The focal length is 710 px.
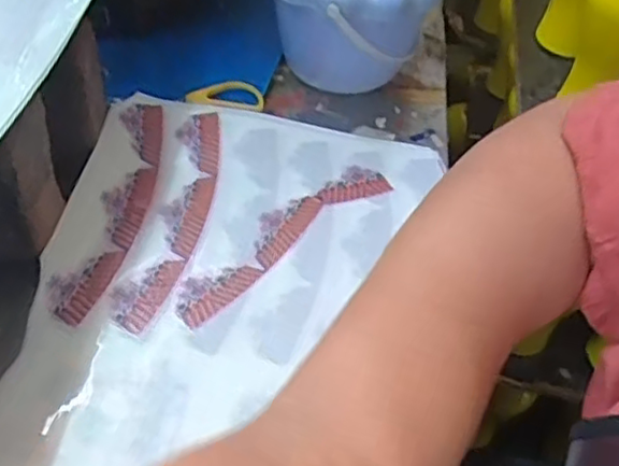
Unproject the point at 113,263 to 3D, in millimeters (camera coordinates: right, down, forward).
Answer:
(-133, 20, 483)

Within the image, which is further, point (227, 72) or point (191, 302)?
point (227, 72)

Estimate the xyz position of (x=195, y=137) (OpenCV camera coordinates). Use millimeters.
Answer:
(-90, -76, 560)

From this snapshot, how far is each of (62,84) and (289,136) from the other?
0.19m

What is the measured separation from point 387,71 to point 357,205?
5.29 inches

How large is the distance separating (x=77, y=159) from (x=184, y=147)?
8.8 cm

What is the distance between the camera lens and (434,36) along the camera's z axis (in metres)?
0.70

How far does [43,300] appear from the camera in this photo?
0.46 metres

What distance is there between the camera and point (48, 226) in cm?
46.7

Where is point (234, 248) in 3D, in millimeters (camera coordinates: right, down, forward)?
(-52, 10, 498)

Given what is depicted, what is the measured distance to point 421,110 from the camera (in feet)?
2.05

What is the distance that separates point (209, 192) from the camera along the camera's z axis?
0.54 metres

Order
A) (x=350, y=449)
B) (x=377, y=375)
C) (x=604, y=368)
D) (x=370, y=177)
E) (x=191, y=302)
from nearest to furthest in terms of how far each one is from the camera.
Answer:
(x=350, y=449) → (x=377, y=375) → (x=604, y=368) → (x=191, y=302) → (x=370, y=177)

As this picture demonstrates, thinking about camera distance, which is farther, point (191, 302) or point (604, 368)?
point (191, 302)

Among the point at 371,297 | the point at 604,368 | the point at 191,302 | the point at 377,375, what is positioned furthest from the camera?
the point at 191,302

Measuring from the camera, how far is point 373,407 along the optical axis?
224mm

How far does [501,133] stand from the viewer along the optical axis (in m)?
0.34

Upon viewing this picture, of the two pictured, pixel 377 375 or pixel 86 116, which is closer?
pixel 377 375

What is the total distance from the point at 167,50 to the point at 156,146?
0.15 metres

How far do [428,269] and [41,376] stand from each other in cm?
26.4

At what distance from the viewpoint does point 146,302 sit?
0.46 m

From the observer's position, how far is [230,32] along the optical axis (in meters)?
0.65

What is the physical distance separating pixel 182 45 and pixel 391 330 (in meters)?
0.50
